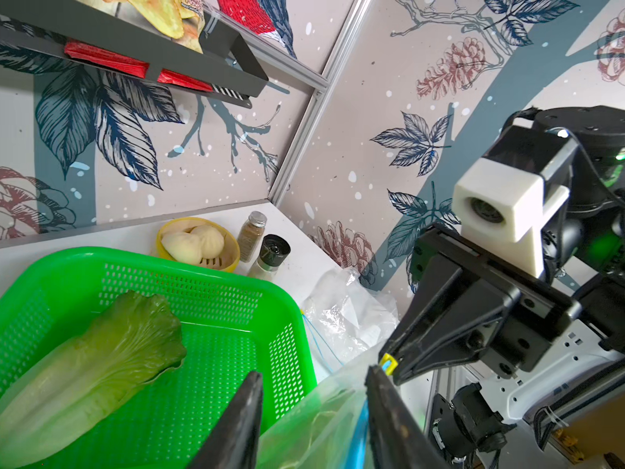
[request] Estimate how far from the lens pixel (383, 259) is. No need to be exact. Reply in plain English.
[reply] 88 centimeters from the camera.
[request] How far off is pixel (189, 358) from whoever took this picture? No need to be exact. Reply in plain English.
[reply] 42 centimeters, roughly.
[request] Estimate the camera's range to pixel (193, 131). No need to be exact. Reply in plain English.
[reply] That's 63 centimeters.
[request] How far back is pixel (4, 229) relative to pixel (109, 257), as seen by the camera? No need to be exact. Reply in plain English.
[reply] My estimate is 6 centimeters.
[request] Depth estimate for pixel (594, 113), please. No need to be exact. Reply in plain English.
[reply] Pixel (594, 113) sits about 18 centimeters away.
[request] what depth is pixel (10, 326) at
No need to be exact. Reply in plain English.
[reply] It's roughly 28 centimeters from the lens.
